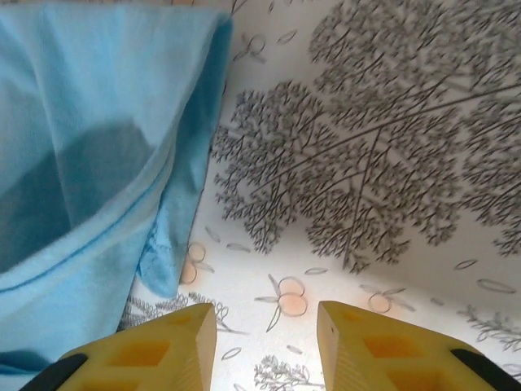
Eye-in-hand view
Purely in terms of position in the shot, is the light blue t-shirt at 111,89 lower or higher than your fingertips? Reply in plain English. In the shot, the light blue t-shirt at 111,89 appears higher than the fingertips.
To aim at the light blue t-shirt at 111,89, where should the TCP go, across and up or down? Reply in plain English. It needs 2.5 inches to the left and 2.2 inches up.
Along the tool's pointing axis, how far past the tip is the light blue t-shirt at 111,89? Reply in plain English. About 2.6 inches along the axis.
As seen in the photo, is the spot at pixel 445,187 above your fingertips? Yes.
